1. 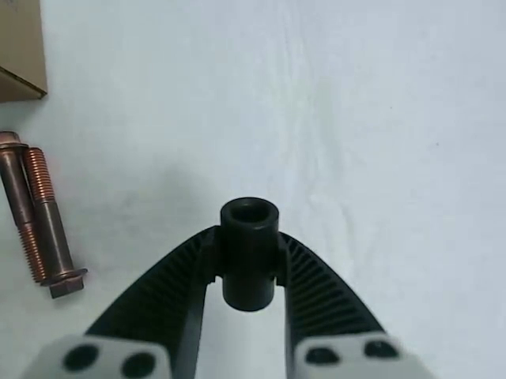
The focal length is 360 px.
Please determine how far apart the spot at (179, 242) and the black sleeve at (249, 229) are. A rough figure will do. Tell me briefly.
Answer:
My estimate is 70 mm.
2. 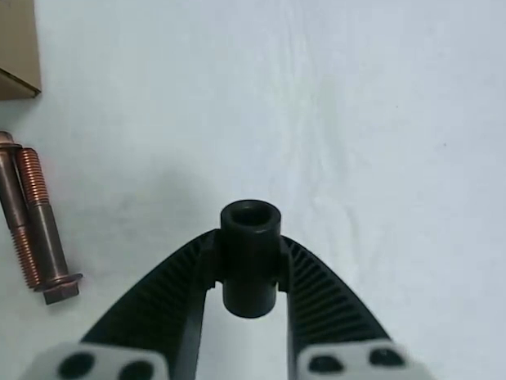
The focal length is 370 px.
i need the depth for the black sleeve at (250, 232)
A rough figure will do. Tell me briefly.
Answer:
It's 120 mm away.
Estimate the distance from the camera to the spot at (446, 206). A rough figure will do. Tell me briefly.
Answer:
I'd estimate 175 mm.
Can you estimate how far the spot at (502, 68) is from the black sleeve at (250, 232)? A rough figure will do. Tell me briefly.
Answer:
About 155 mm, straight-line.
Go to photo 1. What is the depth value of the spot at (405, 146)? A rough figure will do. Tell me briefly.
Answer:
179 mm, roughly.
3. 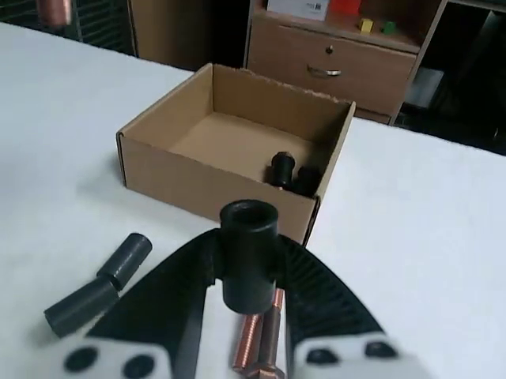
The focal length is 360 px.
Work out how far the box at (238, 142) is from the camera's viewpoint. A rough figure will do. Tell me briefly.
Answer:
The camera is 357 mm from the box at (238, 142).
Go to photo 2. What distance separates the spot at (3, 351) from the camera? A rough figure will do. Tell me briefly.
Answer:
Maybe 178 mm.
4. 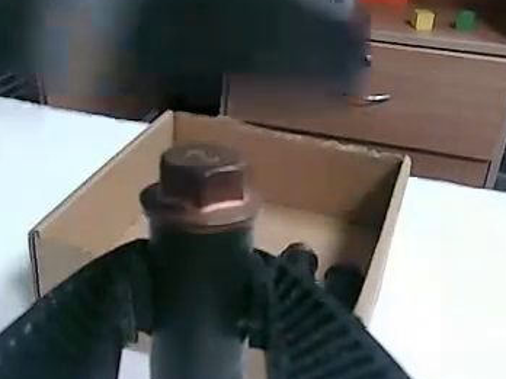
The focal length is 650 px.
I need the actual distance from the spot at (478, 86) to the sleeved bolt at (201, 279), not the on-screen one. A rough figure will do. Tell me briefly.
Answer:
Around 1116 mm.
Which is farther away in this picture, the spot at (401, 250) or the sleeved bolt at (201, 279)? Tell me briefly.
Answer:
Farther: the spot at (401, 250)
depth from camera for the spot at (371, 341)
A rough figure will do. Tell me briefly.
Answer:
Roughly 104 mm.
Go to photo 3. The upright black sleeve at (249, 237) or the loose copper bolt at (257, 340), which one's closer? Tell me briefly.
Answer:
The upright black sleeve, by the look of it.
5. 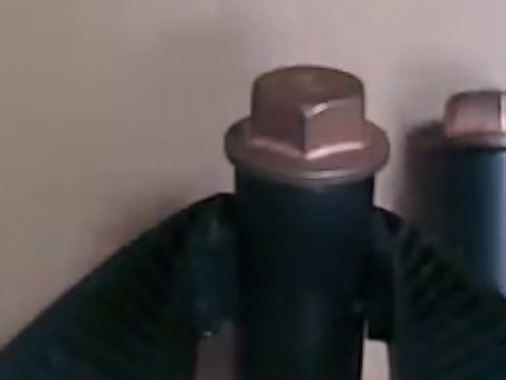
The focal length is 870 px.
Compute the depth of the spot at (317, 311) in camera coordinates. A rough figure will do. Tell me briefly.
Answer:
It's 123 mm away.
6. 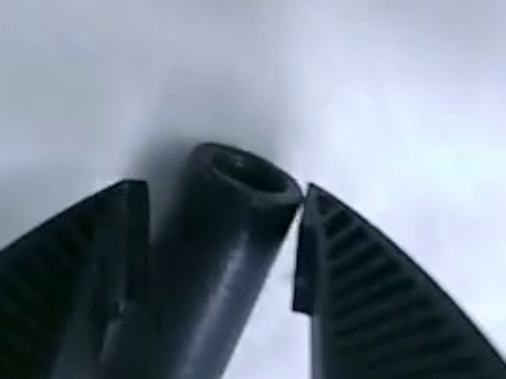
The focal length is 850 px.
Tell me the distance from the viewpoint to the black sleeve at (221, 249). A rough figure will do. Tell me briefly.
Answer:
It's 122 mm away.
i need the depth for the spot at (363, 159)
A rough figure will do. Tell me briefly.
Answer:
129 mm from the camera.
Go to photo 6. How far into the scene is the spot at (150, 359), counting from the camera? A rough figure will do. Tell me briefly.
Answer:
Estimated at 130 mm.
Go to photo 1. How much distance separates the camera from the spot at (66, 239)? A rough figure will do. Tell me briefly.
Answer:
Estimated at 175 mm.
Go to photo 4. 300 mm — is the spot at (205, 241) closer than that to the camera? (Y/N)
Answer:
Y
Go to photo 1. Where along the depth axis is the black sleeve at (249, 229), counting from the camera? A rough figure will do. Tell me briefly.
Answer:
120 mm, roughly.
